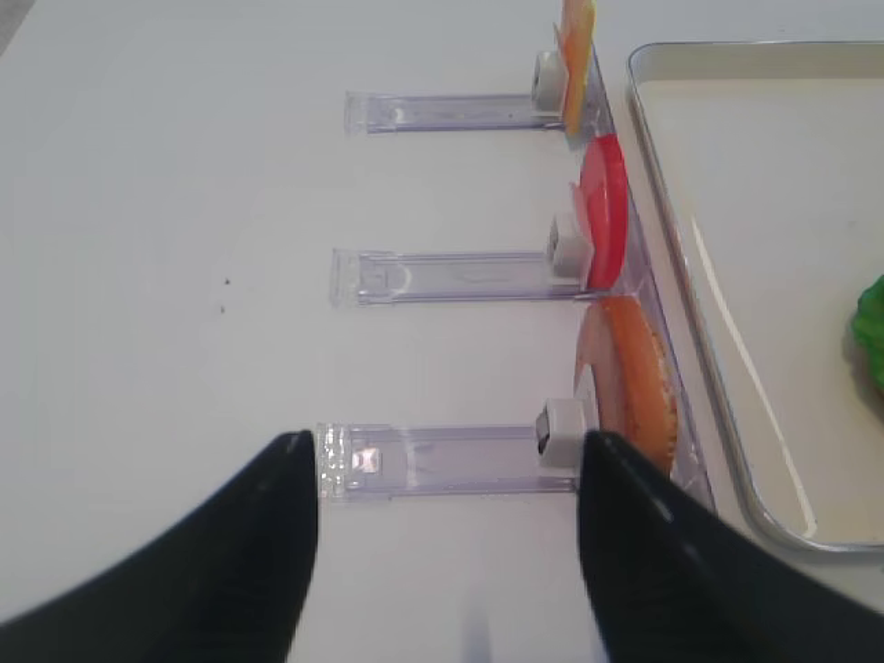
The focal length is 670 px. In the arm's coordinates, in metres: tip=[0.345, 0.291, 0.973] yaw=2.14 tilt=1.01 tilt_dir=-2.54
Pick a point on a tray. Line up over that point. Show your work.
Tray: at (763, 134)
Where the gripper would land: (462, 644)
Offset right in the image ≈ 0.190 m
Offset up in the image ≈ 0.278 m
Image right, in the arm's axes = (cos(yaw), sin(yaw)) = (cos(2.14), sin(2.14)) = (-0.539, 0.842)
Image up, in the arm's axes = (-sin(yaw), cos(yaw)) = (-0.842, -0.539)
Move = offset right × image right + offset up × image up = 0.190 × (-0.539, 0.842) + 0.278 × (-0.842, -0.539) = (-0.336, 0.010) m
Target = tip + move = (0.345, 0.291) + (-0.336, 0.010) = (0.009, 0.301) m
Distance to move = √((-0.336)² + 0.010²) = 0.336 m
Already lined up (within 0.02 m)? 0.336 ≥ 0.02, so no
